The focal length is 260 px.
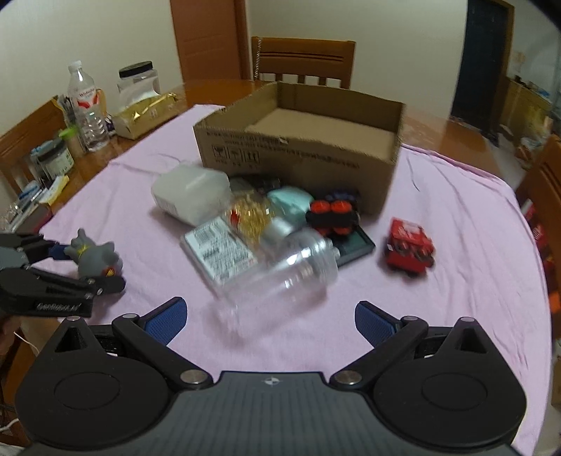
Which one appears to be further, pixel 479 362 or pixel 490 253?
pixel 490 253

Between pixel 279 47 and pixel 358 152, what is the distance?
32.59 inches

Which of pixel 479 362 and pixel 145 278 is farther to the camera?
pixel 145 278

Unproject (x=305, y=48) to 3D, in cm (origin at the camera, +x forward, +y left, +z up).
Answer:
(75.0, -11.8, 69.4)

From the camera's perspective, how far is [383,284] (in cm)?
23.0

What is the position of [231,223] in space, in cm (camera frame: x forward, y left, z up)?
(26.1, 4.2, 1.7)

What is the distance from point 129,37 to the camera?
92.5cm

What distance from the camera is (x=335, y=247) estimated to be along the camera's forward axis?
25.3cm

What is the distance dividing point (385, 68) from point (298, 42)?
1.289 m

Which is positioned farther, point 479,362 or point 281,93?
point 281,93

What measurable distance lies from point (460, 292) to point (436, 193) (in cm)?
16.2

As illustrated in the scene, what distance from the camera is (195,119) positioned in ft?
1.662

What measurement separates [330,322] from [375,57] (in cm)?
212.1

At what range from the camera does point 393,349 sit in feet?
0.222

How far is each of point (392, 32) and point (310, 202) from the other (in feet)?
6.567

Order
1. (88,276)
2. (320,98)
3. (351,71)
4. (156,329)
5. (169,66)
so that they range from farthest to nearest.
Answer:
(169,66), (351,71), (320,98), (88,276), (156,329)

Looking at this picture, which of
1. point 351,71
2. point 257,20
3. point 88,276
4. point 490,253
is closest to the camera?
point 88,276

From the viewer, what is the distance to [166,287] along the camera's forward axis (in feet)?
0.789

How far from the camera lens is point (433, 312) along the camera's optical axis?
205mm

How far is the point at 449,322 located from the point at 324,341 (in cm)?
12.3

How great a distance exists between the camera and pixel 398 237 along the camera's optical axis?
0.232m

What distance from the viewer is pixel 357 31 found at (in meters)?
1.430

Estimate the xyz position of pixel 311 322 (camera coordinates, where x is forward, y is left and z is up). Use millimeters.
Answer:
(212, -32, -69)
